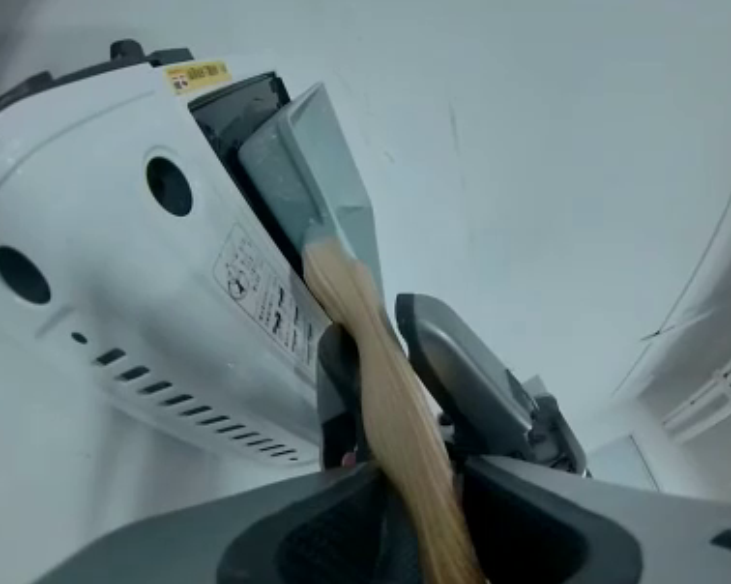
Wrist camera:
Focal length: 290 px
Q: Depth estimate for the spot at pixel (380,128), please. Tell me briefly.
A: Depth: 53.0 cm.
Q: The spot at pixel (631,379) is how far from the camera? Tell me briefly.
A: 153.1 cm.
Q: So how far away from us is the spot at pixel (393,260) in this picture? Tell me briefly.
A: Close to 72.9 cm.
